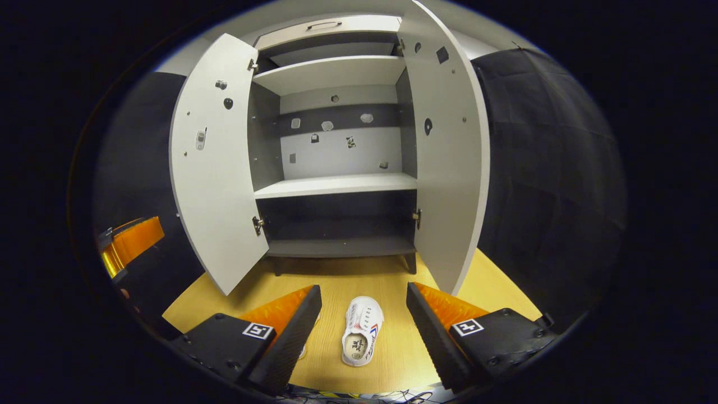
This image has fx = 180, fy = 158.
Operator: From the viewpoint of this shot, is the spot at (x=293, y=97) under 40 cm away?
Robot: no
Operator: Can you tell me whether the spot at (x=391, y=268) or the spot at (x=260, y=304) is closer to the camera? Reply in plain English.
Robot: Pretty sure it's the spot at (x=260, y=304).
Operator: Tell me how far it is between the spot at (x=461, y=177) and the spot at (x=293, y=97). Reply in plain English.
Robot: Around 73.3 cm, point to point.
